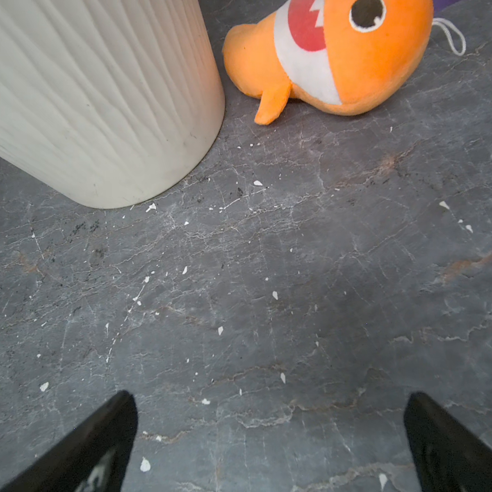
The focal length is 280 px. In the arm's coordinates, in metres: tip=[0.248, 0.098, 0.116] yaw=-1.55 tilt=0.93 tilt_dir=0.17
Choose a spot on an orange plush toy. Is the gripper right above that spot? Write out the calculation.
Orange plush toy: at (334, 53)
Spot straight below the gripper: (300, 395)
Error right in the image ≈ 0.043 m
Error up in the image ≈ 0.213 m
Image right, in the arm's axes = (cos(yaw), sin(yaw)) = (cos(-1.55), sin(-1.55)) = (0.021, -1.000)
Image up, in the arm's axes = (-sin(yaw), cos(yaw)) = (1.000, 0.021)
Move = error right × image right + error up × image up = 0.043 × (0.021, -1.000) + 0.213 × (1.000, 0.021) = (0.214, -0.039) m
New position = tip + move = (0.248, 0.098) + (0.214, -0.039) = (0.462, 0.059) m
Distance to move = √(0.214² + (-0.039)²) = 0.218 m
Lined up (within 0.02 m)? 0.218 ≥ 0.02, so no
